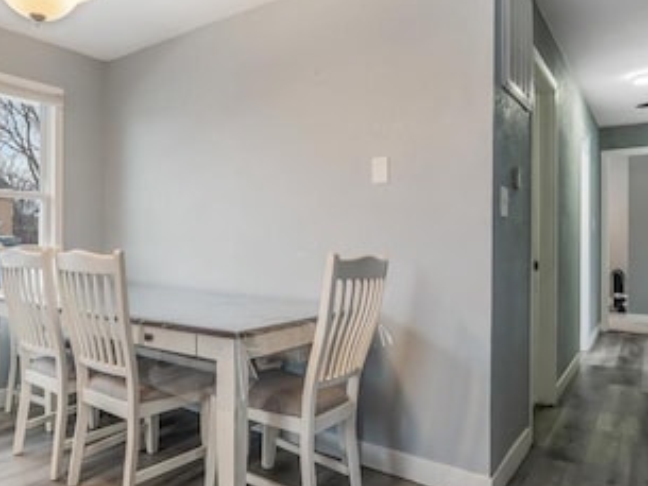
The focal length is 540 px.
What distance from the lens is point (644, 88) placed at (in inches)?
195

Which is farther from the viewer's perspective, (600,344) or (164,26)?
(600,344)

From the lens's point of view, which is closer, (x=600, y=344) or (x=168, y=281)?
(x=168, y=281)

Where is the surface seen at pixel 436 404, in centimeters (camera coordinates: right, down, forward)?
(43, 67, 243)

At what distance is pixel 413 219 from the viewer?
8.15ft

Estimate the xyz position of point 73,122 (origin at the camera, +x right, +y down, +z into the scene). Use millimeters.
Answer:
(-1702, -820, 3395)

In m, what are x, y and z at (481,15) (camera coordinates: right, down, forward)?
(0.59, -0.91, 2.34)

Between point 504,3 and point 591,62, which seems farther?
point 591,62

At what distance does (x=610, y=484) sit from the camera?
264 centimetres

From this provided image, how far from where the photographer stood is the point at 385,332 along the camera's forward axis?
254 cm

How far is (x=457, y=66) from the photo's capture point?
7.82 feet

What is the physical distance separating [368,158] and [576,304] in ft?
9.96

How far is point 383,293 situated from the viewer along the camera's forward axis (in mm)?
2345

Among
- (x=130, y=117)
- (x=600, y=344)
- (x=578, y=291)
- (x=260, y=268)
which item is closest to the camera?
(x=260, y=268)

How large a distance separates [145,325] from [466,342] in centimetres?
130

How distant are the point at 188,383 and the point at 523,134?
6.59ft

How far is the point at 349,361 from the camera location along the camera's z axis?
6.84 ft

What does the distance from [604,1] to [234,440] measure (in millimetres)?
2884

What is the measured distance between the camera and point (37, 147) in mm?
3258

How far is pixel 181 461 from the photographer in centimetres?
212

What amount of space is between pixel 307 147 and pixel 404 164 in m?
0.52

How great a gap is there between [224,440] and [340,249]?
115 cm

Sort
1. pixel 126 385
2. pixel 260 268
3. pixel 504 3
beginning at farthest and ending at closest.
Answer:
pixel 260 268
pixel 504 3
pixel 126 385
